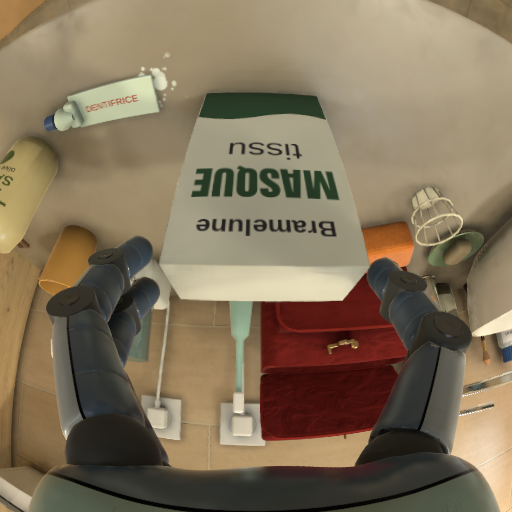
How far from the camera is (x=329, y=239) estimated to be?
0.11 metres

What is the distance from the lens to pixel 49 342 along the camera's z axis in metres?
0.49

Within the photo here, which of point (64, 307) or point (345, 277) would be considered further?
point (345, 277)

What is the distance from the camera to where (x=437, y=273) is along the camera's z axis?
0.47 m

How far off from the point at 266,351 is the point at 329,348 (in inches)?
3.38

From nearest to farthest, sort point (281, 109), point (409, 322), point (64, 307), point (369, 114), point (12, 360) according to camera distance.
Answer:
point (64, 307) → point (409, 322) → point (281, 109) → point (369, 114) → point (12, 360)

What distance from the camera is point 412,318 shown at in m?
0.08

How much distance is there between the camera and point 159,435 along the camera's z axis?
0.40m

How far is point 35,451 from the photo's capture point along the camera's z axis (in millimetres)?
348

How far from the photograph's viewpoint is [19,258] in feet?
1.64

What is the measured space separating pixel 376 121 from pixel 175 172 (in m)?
0.20

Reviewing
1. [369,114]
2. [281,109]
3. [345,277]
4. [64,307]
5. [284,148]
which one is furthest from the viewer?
[369,114]

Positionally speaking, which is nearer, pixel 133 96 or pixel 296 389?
pixel 133 96

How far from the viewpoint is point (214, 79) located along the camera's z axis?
0.566 ft

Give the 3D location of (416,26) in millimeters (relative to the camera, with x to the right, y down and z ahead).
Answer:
(117, -168, 117)

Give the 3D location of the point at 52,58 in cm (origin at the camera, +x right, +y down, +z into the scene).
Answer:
(-16.7, -16.2, 12.9)

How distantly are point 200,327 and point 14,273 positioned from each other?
51.3 cm

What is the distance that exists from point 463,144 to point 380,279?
0.22 m

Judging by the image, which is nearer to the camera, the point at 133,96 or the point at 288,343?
the point at 133,96

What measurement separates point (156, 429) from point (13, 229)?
1.409ft

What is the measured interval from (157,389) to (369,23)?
583 mm

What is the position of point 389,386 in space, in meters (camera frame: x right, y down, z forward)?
(0.235, 0.230, 0.389)

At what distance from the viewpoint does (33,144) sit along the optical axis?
0.612 ft
